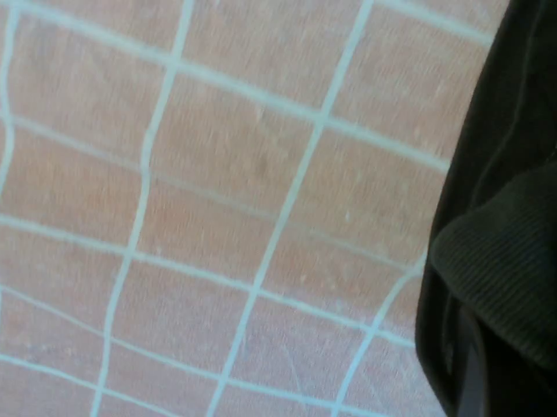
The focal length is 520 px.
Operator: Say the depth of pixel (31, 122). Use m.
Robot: Estimated at 0.181 metres.
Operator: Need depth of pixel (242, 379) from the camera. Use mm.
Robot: I'd estimate 217 millimetres.
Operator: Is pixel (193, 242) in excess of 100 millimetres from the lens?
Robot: yes
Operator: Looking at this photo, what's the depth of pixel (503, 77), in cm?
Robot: It's 14.3 centimetres away.
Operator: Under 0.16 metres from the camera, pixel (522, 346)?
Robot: yes
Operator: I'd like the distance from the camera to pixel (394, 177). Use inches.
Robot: Looks like 6.7 inches.
